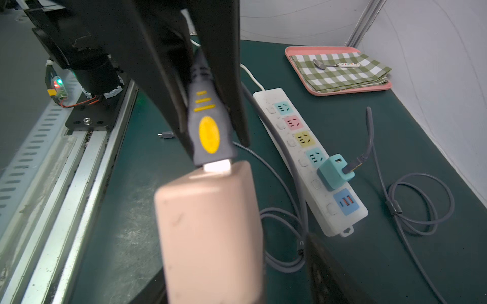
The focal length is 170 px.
Operator: Measure the gap from the fingertips to the power strip at (x=302, y=139). Answer in millimetres. Format: JSON
Robot: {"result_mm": 281}
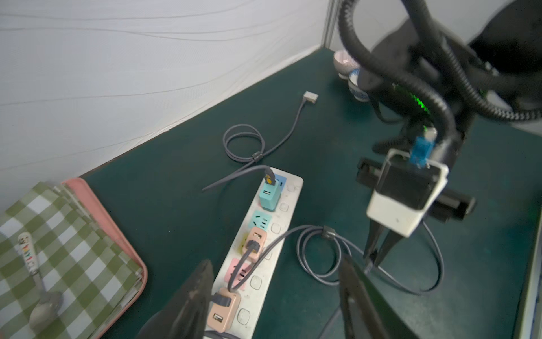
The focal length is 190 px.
Operator: Measure the gap from the fingertips to the power strip at (x=292, y=183). Answer in millimetres. Format: JSON
Robot: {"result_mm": 291}
